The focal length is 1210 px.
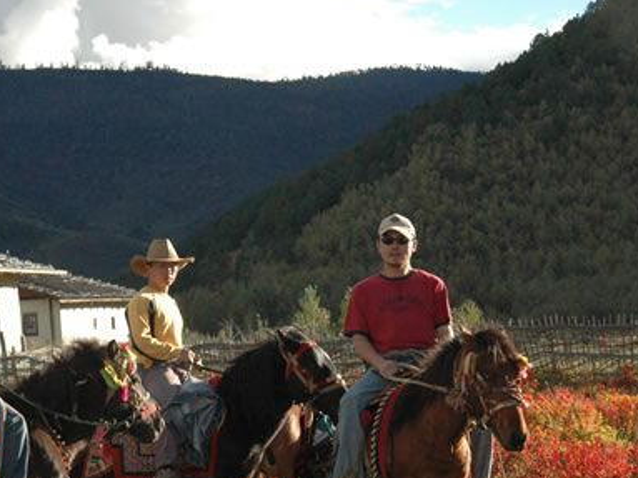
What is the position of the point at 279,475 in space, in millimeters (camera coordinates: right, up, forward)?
(-321, -1912, 9700)

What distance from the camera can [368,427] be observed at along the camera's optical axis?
7583mm

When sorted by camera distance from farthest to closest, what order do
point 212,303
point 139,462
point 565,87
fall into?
point 565,87 > point 212,303 > point 139,462

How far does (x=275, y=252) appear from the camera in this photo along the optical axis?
213ft

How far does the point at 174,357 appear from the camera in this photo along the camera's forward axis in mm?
8687

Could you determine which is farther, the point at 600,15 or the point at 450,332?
the point at 600,15

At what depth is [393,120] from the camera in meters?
74.4

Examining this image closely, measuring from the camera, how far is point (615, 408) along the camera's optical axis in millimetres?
16684

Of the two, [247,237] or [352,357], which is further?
[247,237]

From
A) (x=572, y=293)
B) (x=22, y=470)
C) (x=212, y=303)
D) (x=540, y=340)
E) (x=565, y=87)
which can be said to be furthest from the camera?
(x=565, y=87)

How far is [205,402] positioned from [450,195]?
51.0 meters

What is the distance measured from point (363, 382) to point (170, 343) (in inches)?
69.8

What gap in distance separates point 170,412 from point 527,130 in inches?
2177

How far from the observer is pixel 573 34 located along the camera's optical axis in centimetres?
7147

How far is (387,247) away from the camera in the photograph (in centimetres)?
768

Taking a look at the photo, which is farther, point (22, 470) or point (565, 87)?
point (565, 87)

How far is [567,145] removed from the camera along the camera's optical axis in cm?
5992

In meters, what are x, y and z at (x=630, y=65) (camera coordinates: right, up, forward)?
(16.32, 9.08, 65.60)

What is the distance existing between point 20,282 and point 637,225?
1040 inches

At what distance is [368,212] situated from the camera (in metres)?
60.8

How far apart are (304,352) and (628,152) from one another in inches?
2069

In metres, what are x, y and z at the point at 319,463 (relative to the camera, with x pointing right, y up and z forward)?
(0.00, -1.83, 9.78)

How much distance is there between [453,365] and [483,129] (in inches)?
2309
